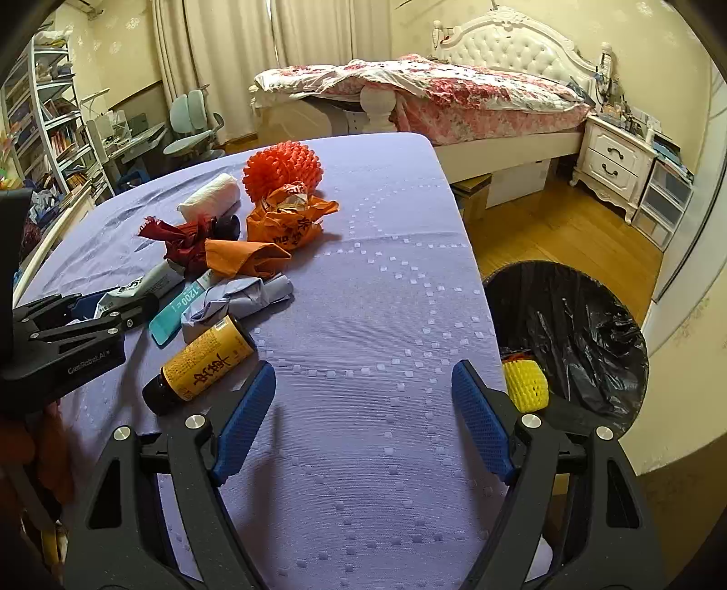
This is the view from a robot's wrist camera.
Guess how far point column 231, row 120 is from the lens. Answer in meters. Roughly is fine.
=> 2.20 meters.
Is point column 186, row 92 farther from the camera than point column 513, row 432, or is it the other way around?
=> Point column 186, row 92.
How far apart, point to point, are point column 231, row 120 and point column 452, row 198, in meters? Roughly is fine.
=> 2.94 meters.
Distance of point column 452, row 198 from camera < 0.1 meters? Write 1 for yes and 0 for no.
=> 0
